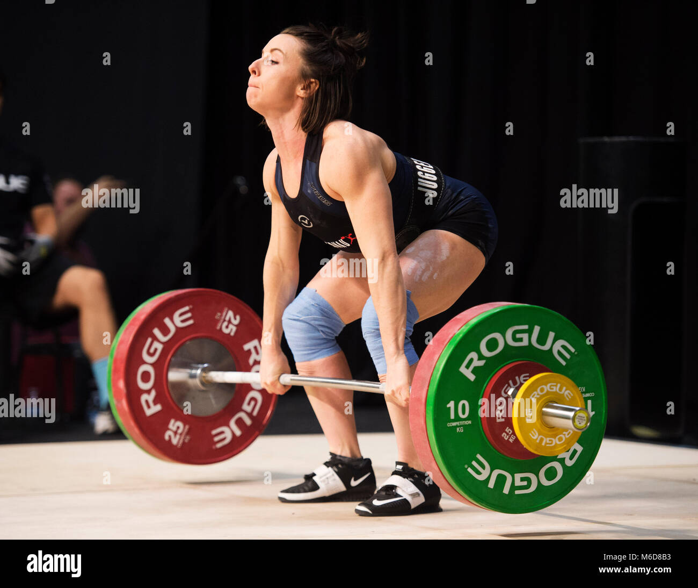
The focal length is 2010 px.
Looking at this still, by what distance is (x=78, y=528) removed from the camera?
4.23 metres

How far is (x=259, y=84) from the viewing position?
180 inches

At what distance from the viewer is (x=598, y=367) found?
4074mm

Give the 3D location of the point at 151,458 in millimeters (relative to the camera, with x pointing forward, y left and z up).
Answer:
(6754, 666, -552)

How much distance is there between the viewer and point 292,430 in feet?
26.8

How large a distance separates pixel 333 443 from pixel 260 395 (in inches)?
27.7

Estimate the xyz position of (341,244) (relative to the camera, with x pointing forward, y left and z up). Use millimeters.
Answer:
(4746, 18, 116)

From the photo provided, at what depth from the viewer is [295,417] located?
29.2 ft

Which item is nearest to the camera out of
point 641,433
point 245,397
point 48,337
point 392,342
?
point 392,342

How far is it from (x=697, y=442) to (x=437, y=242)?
124 inches

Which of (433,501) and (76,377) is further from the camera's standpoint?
(76,377)

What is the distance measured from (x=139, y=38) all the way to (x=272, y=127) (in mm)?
4566

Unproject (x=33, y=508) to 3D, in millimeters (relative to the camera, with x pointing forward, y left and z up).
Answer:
(4758, 749, -507)

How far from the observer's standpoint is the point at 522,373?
3.92m

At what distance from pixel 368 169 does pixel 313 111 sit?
34cm

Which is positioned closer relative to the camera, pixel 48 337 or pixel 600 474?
pixel 600 474

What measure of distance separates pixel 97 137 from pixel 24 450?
7.70ft

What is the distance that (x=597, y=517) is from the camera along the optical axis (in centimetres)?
449

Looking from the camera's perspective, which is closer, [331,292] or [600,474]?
[331,292]

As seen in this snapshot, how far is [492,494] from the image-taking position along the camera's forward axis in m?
3.81

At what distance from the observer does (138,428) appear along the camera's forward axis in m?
5.26

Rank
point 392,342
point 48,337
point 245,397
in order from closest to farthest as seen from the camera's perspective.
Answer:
point 392,342
point 245,397
point 48,337

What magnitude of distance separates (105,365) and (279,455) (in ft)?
4.35
